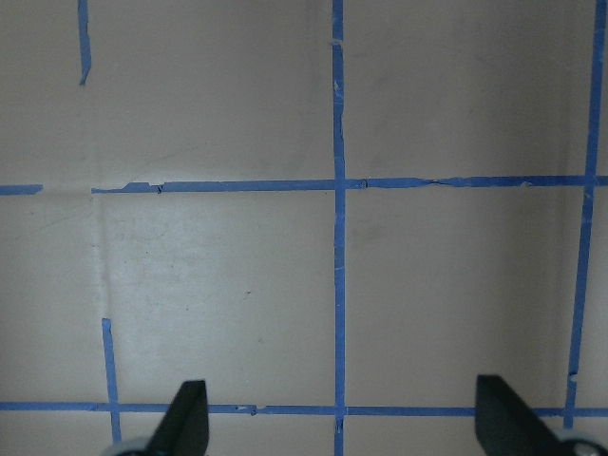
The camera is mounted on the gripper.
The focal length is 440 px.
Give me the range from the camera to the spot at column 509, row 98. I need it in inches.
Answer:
Roughly 16.3 in
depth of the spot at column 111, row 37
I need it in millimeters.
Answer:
Roughly 422 mm
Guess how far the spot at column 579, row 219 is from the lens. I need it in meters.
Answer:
Roughly 0.427 m
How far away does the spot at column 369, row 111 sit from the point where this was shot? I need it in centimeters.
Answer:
Roughly 42.1 cm
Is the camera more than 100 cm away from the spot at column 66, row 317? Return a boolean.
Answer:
False
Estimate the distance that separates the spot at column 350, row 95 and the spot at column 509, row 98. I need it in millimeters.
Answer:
Roughly 149 mm
